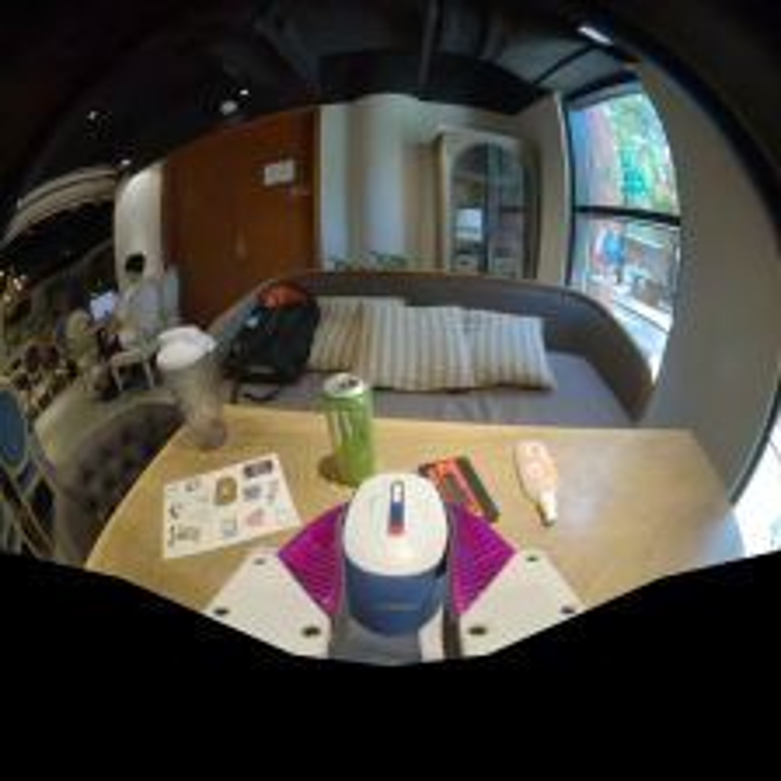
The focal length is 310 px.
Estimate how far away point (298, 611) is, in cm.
6.6
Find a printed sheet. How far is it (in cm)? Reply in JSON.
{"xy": [231, 503], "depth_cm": 38.1}
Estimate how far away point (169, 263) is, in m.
2.59
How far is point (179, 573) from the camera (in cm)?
26.3
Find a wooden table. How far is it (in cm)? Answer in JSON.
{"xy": [611, 524], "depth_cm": 31.9}
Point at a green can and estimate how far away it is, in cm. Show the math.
Pixel: (350, 427)
Endpoints: (333, 432), (371, 426)
Size in the image = √((371 − 333)² + (432 − 426)²) = 38 px
Physical size ≈ 4.8 cm
Depth = focal length × physical size / size in the image = 310 × 4.8 / 38 = 39.2 cm
